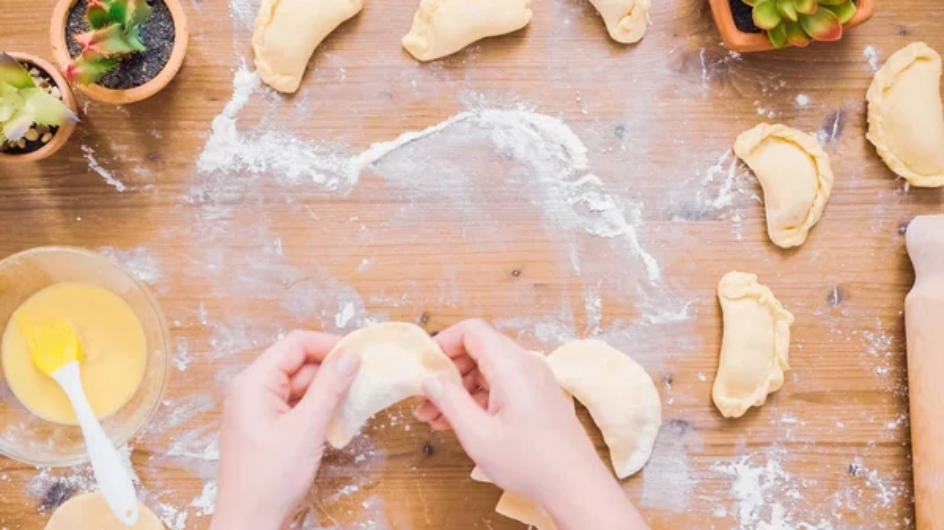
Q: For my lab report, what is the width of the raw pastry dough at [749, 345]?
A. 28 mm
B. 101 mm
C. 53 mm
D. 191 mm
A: C.
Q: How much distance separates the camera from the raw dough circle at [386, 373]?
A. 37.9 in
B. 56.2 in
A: A.
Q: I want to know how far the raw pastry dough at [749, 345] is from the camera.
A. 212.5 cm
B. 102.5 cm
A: B.
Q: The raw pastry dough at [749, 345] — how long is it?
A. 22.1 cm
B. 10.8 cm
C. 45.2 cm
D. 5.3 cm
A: B.
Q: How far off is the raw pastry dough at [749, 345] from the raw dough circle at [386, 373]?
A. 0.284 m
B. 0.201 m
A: A.
